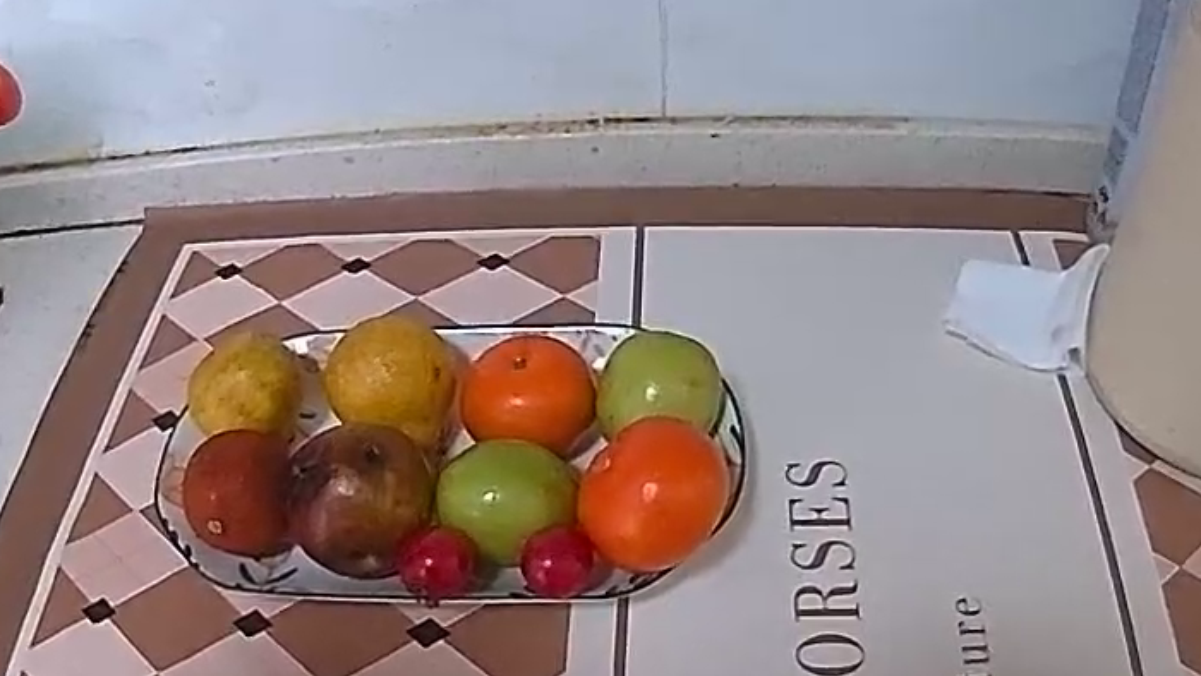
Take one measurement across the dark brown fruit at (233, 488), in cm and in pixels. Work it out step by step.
Real size ~ 5.4 cm
Edges: (231, 431), (237, 554)
Apparent size = sqrt((237 - 231)**2 + (554 - 431)**2) = 123 px
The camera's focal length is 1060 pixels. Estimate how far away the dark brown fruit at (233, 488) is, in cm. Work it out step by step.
Depth = focal length * real size / apparent size = 1060 * 5.4 / 123 = 46.5 cm
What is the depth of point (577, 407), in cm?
46.9
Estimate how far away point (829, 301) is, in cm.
56.5
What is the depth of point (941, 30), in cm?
55.0
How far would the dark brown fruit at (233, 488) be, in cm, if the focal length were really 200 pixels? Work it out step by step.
Depth = focal length * real size / apparent size = 200 * 5.4 / 123 = 8.8 cm
